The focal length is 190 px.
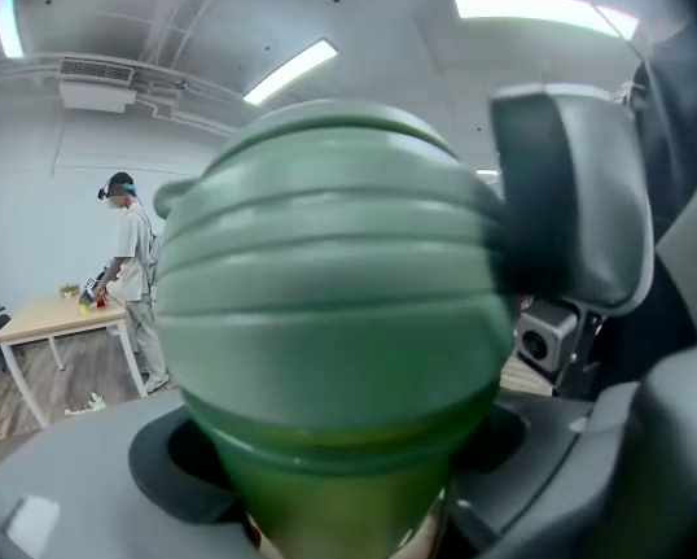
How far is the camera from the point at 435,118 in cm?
277.4

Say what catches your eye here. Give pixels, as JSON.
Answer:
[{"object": "green travel cup", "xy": [332, 501]}]

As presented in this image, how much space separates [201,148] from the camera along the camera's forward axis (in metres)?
2.220

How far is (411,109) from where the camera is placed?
105.96 inches

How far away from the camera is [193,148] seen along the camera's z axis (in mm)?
2126
